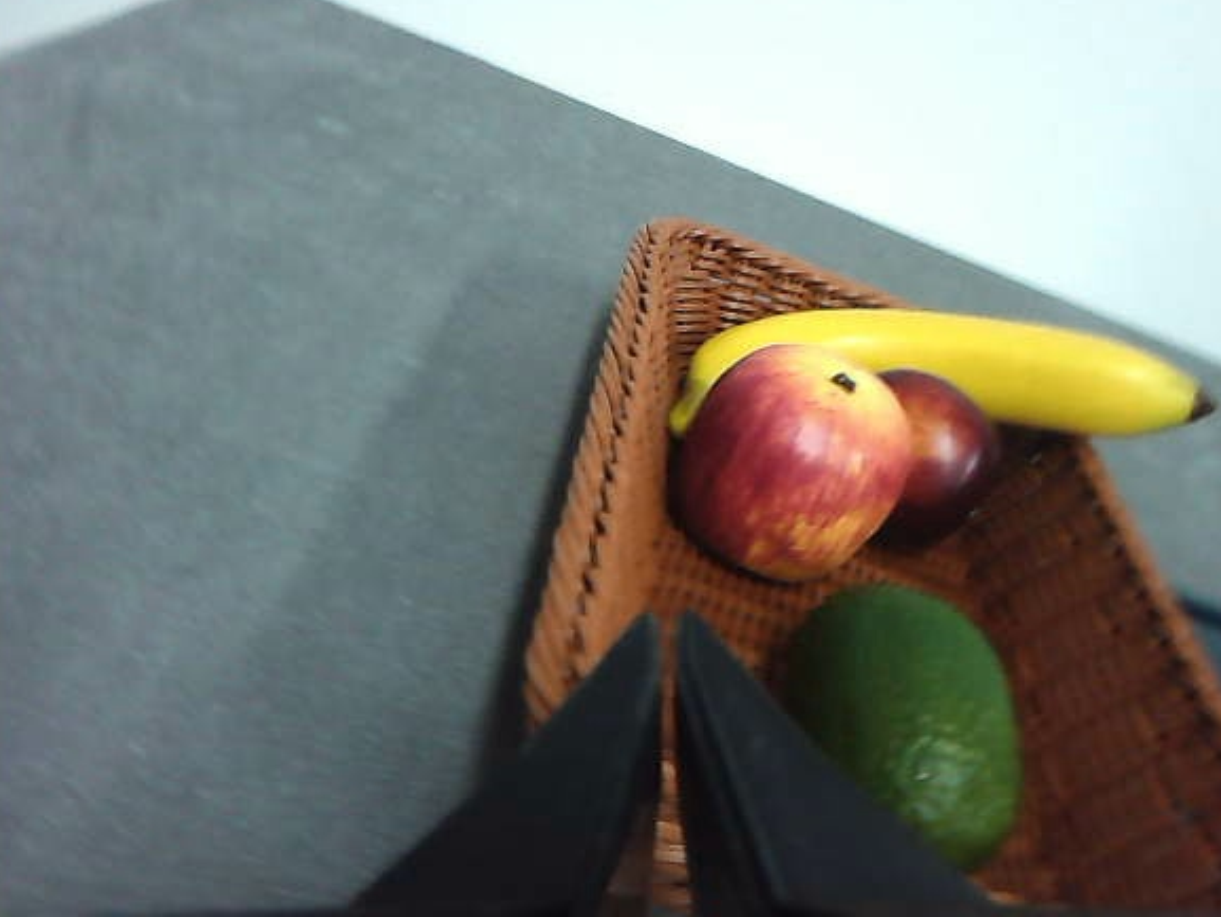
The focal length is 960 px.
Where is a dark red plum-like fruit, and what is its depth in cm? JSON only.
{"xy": [947, 453], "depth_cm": 33.9}
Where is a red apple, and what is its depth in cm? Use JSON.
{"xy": [795, 457], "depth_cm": 28.4}
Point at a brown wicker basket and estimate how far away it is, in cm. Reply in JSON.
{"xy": [613, 453], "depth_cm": 24.9}
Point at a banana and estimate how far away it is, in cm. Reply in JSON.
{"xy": [970, 370], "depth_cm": 38.2}
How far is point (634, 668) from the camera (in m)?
0.10
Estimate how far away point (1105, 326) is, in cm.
79.7
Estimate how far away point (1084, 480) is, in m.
0.36
